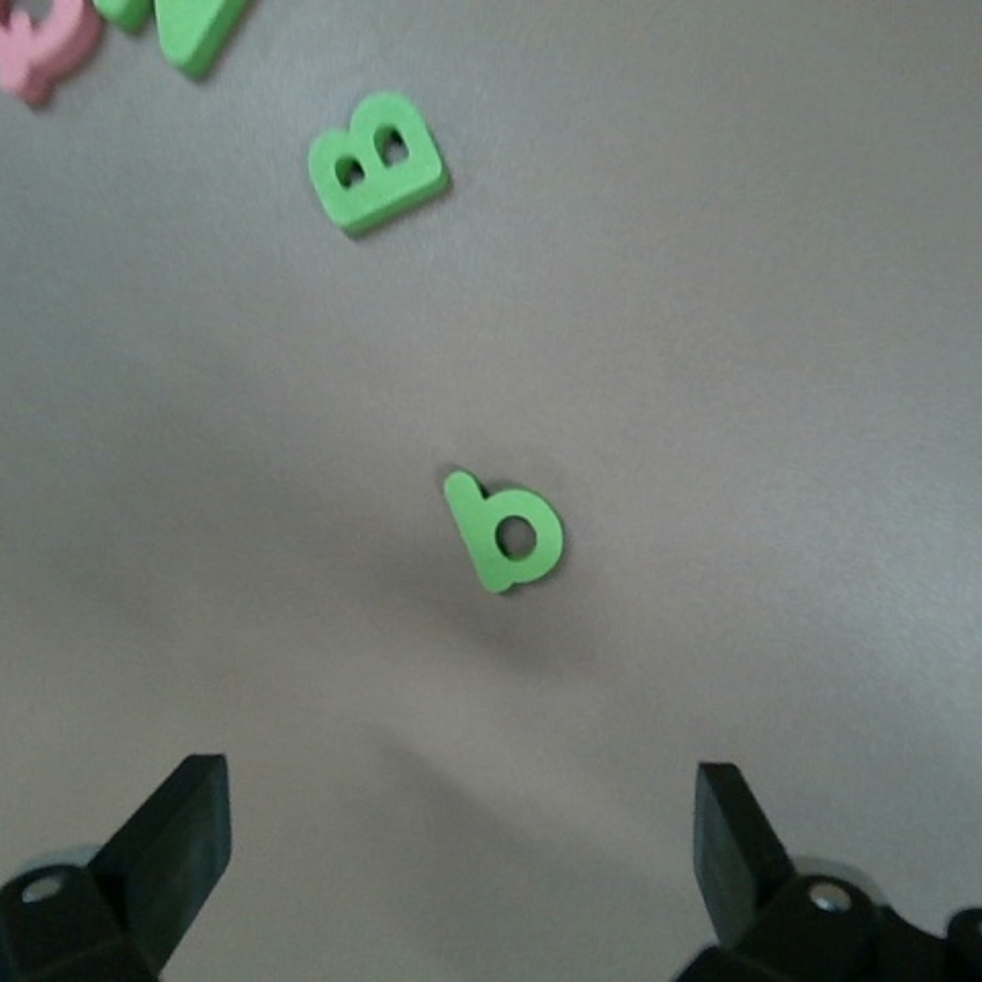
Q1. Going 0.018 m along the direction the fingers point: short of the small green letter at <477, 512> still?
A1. Yep.

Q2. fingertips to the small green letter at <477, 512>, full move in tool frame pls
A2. 0.001 m to the right / 0.056 m up / 0.043 m forward.

